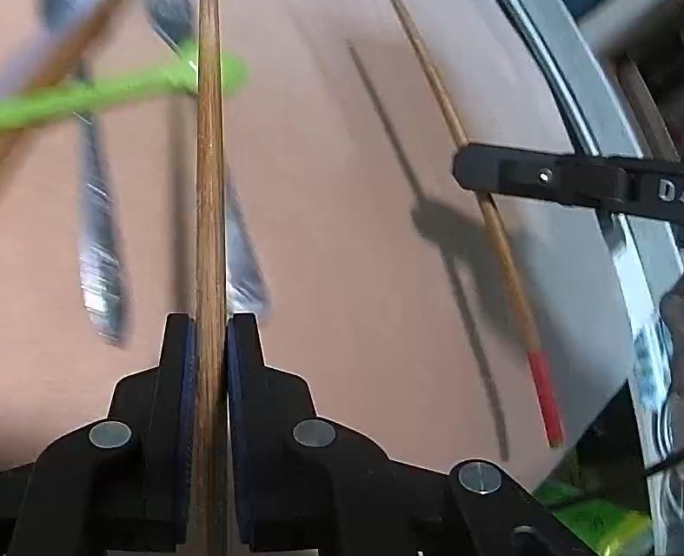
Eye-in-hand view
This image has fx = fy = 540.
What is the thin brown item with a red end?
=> A wooden chopstick
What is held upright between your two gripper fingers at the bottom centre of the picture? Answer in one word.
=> Chopstick
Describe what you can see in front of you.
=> A black gripper holds a thin wooden stick over a pale pinkish tabletop, and another black gripper on the right holds a similar stick with a red end. On the left, shiny metal utensils lie on the table with a bright green utensil handle across them. Past the table's edge on the right there is a cluttered background with cables and a bright green item.
I'm checking: the point located at (13,123) further than 90 mm from the camera? Write 1 for yes and 0 for no.
=> 1
how far is it the metal spoon located at (96,222) to the point located at (13,123)
Tell me briefly.
=> Estimated: 47 mm.
checking depth order, the brown chopstick located at (209,153) or the surface at (174,150) nearer the camera? Tell me briefly.
=> That's the brown chopstick located at (209,153).
